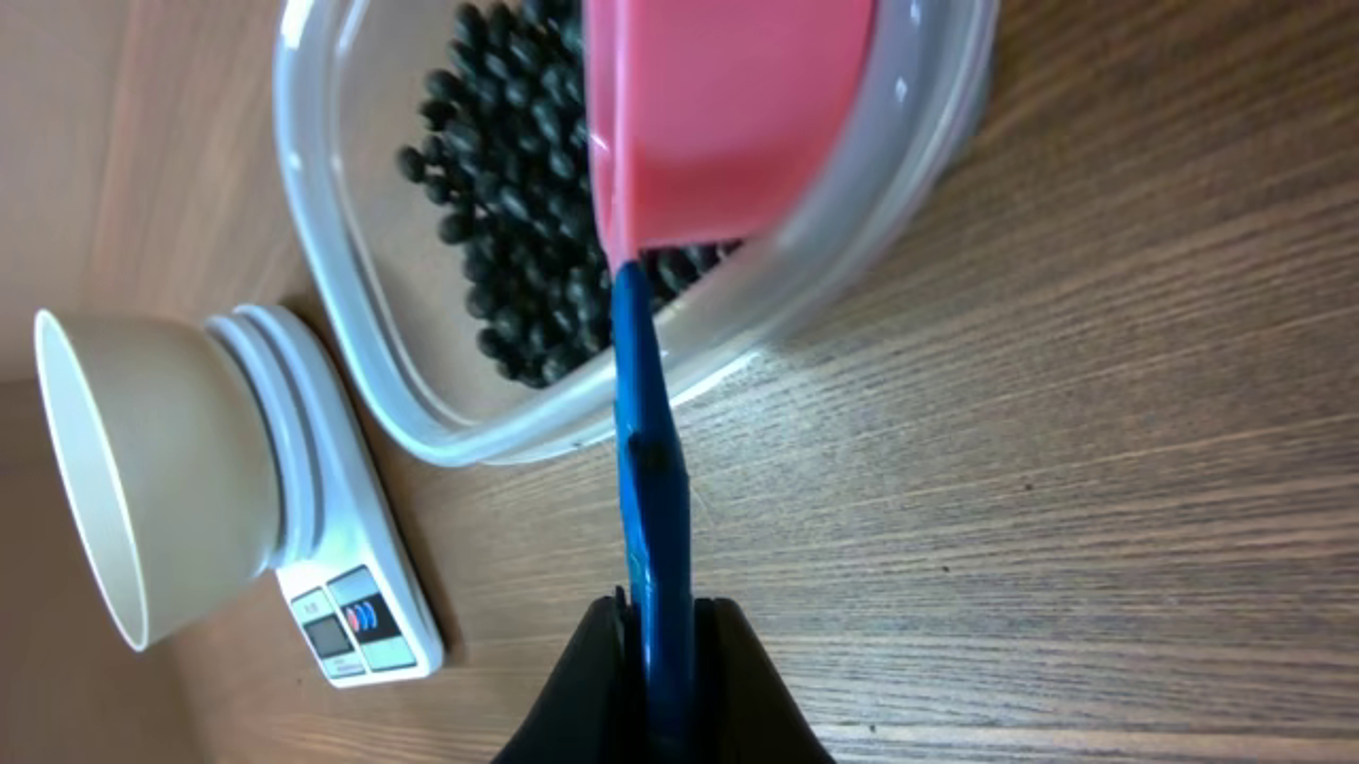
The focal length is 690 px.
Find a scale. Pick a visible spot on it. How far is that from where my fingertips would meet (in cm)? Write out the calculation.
Where the fingertips would meet: pixel (670, 633), depth ≈ 9.5 cm
Scale: pixel (342, 565), depth ≈ 34.7 cm
Ahead = object depth − fingertip depth = 34.7 − 9.5 = 25.2 cm
Right of the fingertips ≈ -16.6 cm
Down from the fingertips ≈ 5.9 cm
Total distance = √(ahead² + right² + down²) = √(25.2² + (-16.6)² + 5.9²) = 30.7 cm
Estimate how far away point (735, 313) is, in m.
0.099
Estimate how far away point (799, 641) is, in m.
0.191
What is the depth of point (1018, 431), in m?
0.141
